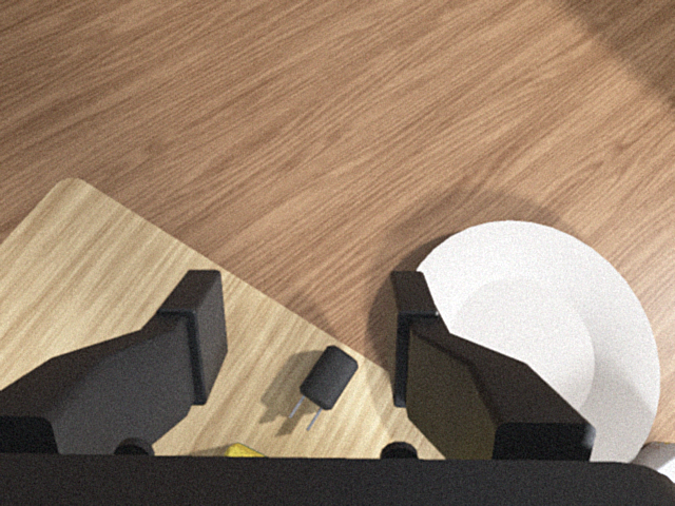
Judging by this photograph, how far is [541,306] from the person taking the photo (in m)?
0.34

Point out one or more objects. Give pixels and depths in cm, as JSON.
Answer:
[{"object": "plug", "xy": [327, 380], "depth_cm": 29.1}, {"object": "plate", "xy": [555, 323], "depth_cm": 33.7}]

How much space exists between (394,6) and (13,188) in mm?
321

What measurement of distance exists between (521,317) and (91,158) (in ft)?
1.03

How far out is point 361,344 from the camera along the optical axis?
32.2 cm

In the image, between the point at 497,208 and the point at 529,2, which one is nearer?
the point at 497,208

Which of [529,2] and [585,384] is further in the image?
[529,2]

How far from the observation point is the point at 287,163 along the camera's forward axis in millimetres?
356

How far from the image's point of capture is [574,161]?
38.4 centimetres

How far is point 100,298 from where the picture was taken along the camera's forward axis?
31.2 cm

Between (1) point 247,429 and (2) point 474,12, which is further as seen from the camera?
(2) point 474,12

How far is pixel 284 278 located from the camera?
0.33 metres

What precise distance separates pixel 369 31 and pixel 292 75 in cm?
7.8

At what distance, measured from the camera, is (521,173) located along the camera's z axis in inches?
14.78

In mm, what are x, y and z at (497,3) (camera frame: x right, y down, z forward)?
(138, -215, 425)

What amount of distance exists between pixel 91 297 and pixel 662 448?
1.215 ft

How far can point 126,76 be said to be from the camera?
363 millimetres

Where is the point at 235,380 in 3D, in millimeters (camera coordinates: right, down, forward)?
(-63, 79, 306)
